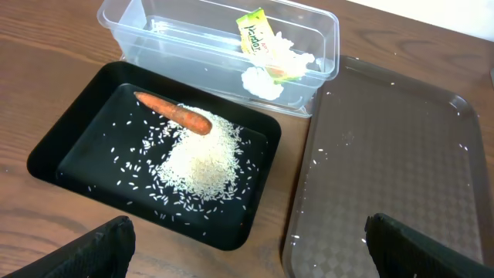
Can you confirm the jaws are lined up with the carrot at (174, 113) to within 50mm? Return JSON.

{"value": false}

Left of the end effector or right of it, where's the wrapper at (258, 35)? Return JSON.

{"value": "right"}

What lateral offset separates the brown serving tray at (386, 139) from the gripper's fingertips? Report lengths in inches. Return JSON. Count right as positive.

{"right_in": 9.1}

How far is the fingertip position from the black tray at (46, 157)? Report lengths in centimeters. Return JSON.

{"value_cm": 32.9}

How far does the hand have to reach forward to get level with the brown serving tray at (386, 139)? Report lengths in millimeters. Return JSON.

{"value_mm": 306}

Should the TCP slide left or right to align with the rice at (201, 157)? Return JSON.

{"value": "left"}

